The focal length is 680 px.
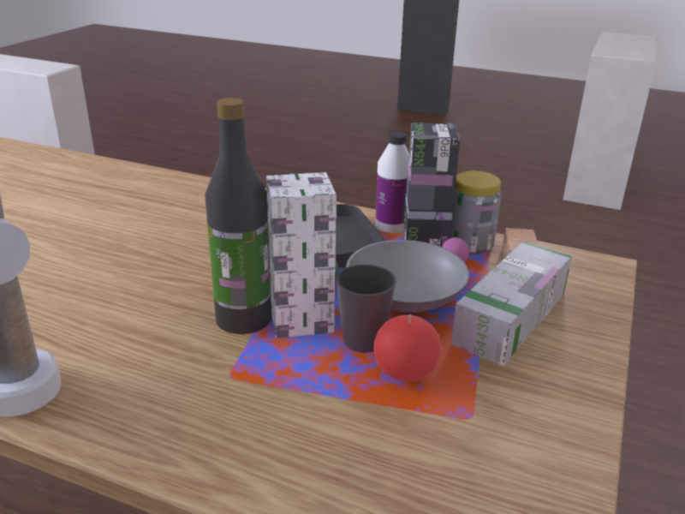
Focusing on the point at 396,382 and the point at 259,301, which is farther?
the point at 259,301

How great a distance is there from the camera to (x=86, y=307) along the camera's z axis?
3.123 ft

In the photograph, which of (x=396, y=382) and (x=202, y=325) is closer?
(x=396, y=382)

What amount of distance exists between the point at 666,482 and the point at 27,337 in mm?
1574

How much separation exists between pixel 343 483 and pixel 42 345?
442 millimetres

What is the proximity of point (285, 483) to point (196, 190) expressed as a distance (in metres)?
0.744

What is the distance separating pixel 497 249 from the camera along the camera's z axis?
1120 millimetres

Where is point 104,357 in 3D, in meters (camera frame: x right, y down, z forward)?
(-0.297, 0.126, 0.855)

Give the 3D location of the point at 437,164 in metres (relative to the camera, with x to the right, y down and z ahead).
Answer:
(0.141, -0.138, 1.020)

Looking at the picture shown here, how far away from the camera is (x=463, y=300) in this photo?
0.866 m

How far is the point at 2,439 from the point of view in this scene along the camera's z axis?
0.733 metres

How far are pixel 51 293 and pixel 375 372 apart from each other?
1.595ft

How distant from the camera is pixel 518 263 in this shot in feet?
3.118

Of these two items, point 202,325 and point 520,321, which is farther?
point 202,325

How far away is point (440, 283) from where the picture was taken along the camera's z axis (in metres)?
1.006

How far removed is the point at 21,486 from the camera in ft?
5.453

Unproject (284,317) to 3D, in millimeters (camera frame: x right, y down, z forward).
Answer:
(-75, 78, 883)

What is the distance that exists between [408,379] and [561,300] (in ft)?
1.036

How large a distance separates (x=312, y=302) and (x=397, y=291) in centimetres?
16.5

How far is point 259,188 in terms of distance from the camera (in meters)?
0.830

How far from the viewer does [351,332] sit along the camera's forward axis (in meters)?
0.860
